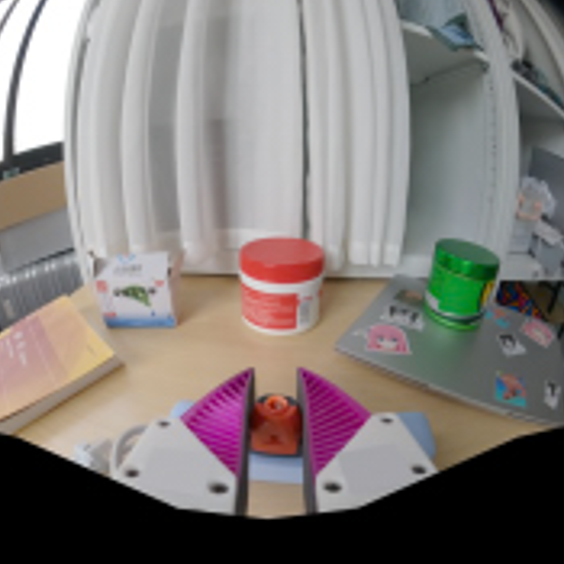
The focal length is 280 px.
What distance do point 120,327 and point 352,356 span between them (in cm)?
27.5

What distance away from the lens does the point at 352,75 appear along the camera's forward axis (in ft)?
0.90

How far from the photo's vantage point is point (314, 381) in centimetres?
13.4

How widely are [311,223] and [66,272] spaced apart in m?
0.61

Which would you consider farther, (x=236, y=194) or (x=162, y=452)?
(x=236, y=194)

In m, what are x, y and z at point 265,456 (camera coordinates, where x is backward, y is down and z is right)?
(-0.152, 0.110, -0.009)

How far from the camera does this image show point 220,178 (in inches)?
14.37

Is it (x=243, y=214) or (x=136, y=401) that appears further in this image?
(x=243, y=214)

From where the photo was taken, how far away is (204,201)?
1.123ft

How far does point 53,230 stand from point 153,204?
43.9cm

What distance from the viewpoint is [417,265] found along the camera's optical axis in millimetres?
404

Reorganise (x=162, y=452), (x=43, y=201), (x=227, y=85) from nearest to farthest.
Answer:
(x=162, y=452) → (x=227, y=85) → (x=43, y=201)

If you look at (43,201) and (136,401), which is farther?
(43,201)

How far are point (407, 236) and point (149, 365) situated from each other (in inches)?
20.54

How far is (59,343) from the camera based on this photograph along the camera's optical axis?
0.754 feet

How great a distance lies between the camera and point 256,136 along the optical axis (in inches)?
13.56

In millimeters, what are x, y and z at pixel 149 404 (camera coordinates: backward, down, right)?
(-216, 112, -116)

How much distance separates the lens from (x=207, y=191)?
34.7 centimetres

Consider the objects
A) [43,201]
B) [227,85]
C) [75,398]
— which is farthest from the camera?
[43,201]

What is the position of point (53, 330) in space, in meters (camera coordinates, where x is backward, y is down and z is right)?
(-0.245, 0.063, -0.267)

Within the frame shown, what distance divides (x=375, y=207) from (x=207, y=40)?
33.0 cm

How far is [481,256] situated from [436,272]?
0.06 meters

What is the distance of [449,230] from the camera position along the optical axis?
594 mm
